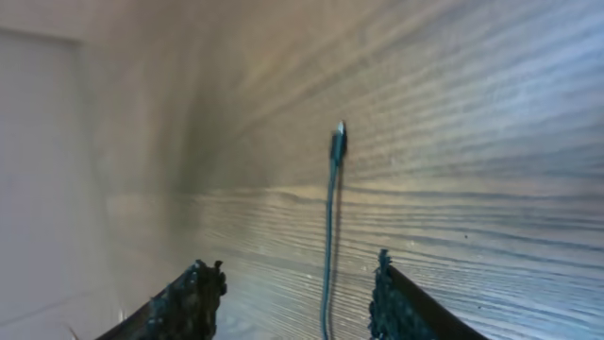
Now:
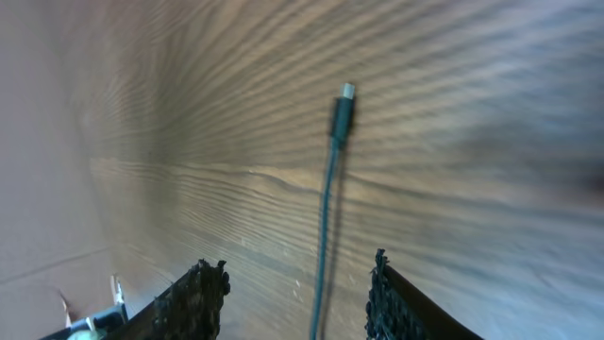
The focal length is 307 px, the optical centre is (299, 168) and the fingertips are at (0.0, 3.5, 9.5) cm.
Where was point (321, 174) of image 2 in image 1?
[325, 187]
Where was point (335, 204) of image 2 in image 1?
[335, 207]
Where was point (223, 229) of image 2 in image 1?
[242, 242]
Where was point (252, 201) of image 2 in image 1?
[269, 215]
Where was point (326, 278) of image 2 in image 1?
[331, 267]
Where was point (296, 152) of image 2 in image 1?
[306, 172]
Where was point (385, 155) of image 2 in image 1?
[367, 169]
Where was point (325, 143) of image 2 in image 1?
[327, 164]
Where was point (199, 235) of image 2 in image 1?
[220, 251]
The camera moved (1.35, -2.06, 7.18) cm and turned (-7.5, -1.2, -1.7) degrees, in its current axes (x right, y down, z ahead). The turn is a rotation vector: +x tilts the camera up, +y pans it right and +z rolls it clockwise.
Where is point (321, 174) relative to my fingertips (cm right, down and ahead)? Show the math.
Same point in image 1: (325, 187)
Lens distortion: small
With the camera's turn undone = (325, 187) rotated by (7.5, 1.2, 1.7) degrees = (332, 148)
Shift in y = 148 − 174 = -26 px
Pixels from centre = 148 − 168 = -20 px
Depth = (focal length × move down − pixels from centre × move ahead) ÷ shift = (307 × (-2.06) − (-20) × 7.18) ÷ (-26) = (-632.42 − (-143.6)) ÷ (-26) = -488.82 ÷ (-26) = 18.8 cm
Right of the camera = (x − centre x) × depth ÷ focal length = (321 − 299) × 18.8 ÷ 307 = 1.3 cm
Down from the camera = (y − centre y) × depth ÷ focal length = (174 − 168) × 18.8 ÷ 307 = 0.4 cm
Offset = (right, down, depth) − fingertips = (1.3, 0.4, 18.8) − (0.0, 3.5, 9.5) = (1.3, -3.1, 9.3) cm
Is that point where the fingertips would close? no
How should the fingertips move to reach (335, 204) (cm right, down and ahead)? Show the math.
Same point in image 1: (335, 207)
Lens distortion: small
With the camera's turn undone = (335, 207) rotated by (7.5, 1.2, 1.7) degrees = (341, 168)
Shift in y = 168 − 204 = -36 px
Pixels from centre = 168 − 168 = 0 px
Depth = (focal length × move down − pixels from centre × move ahead) ÷ shift = (307 × (-2.06) − 0 × 7.18) ÷ (-36) = (-632.42 − 0) ÷ (-36) = -632.42 ÷ (-36) = 17.6 cm
Right of the camera = (x − centre x) × depth ÷ focal length = (335 − 299) × 17.6 ÷ 307 = 2.1 cm
Down from the camera = (y − centre y) × depth ÷ focal length = (204 − 168) × 17.6 ÷ 307 = 2.1 cm
Offset = (right, down, depth) − fingertips = (2.1, 2.1, 17.6) − (0.0, 3.5, 9.5) = (2.1, -1.4, 8.1) cm
Is that point where the fingertips would close? no
